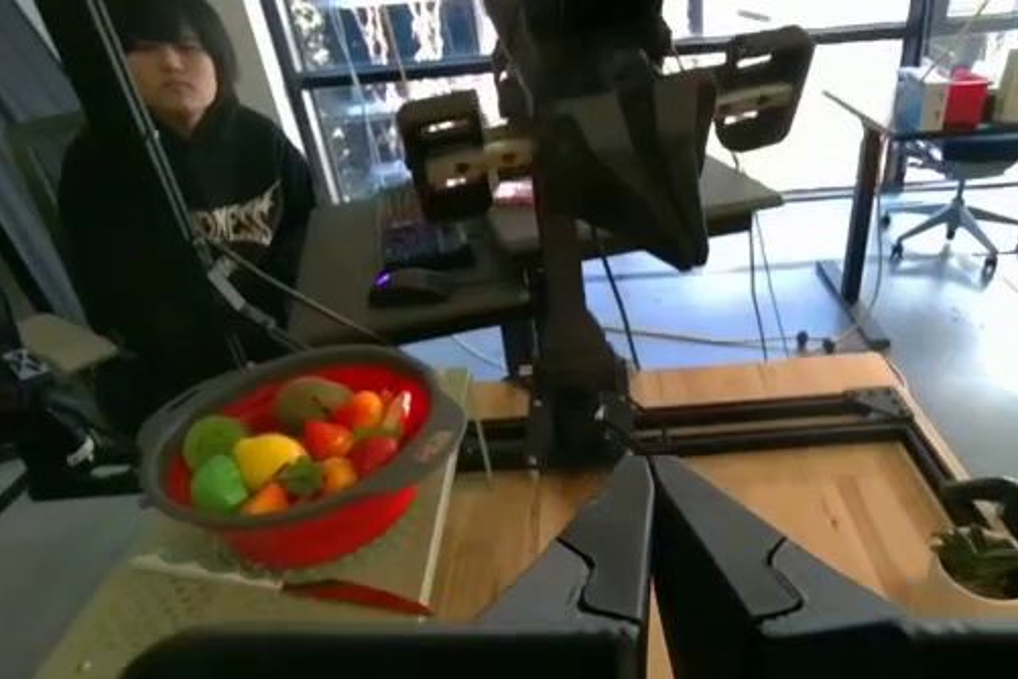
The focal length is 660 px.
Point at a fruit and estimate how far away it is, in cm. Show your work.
Position in the image: (212, 436)
Opposite edges: (183, 452), (241, 423)
Size in pixels = √((241 - 183)² + (452 - 423)²) = 65 px
Actual size ≈ 4.4 cm
Distance from the camera = focal length × actual size / size in pixels = 660 × 4.4 / 65 = 44.7 cm
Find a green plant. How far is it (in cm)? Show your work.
Position in the image: (984, 560)
Opposite edges: (973, 590), (993, 535)
Size in pixels = √((993 - 973)² + (590 - 535)²) = 59 px
Actual size ≈ 4.8 cm
Distance from the camera = focal length × actual size / size in pixels = 660 × 4.8 / 59 = 53.7 cm
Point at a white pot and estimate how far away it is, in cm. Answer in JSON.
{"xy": [939, 598], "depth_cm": 51.5}
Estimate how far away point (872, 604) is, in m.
0.061
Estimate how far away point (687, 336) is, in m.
2.685
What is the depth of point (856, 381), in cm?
84.1
